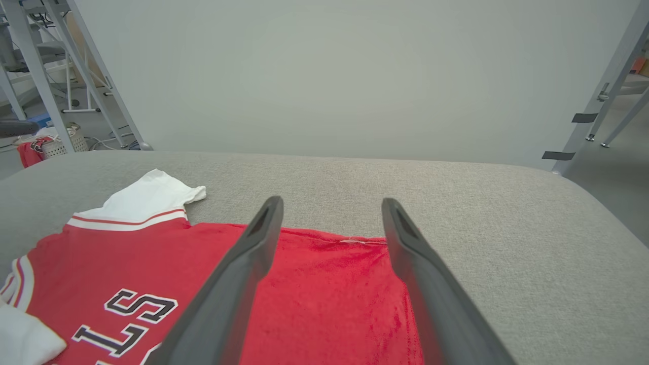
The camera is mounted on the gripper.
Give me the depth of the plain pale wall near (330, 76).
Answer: 21.9 in
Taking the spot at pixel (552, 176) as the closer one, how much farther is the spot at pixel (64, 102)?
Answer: 69.9 in
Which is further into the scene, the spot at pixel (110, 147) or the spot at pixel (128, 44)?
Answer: the spot at pixel (110, 147)
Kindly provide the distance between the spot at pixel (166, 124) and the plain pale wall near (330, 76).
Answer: 20.8 in
